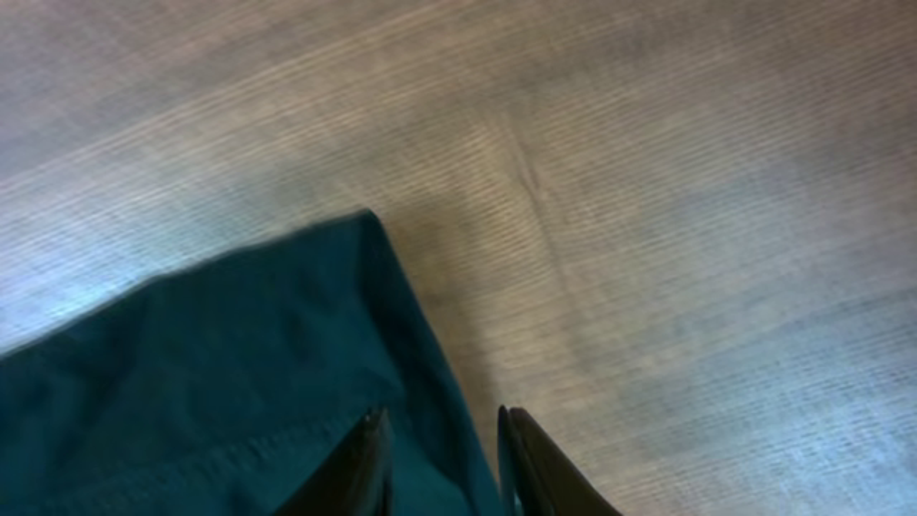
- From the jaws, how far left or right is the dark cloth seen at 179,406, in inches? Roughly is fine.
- My estimate is 4in left.
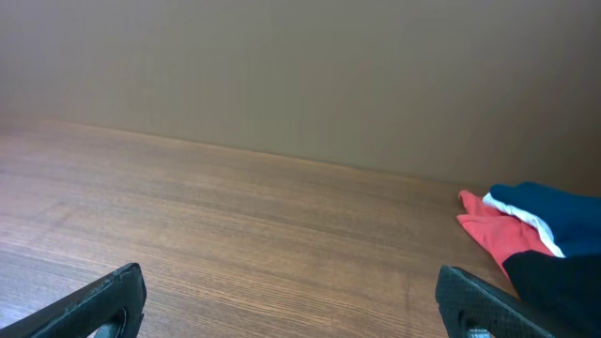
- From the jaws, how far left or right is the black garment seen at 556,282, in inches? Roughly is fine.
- My estimate is 11in right.
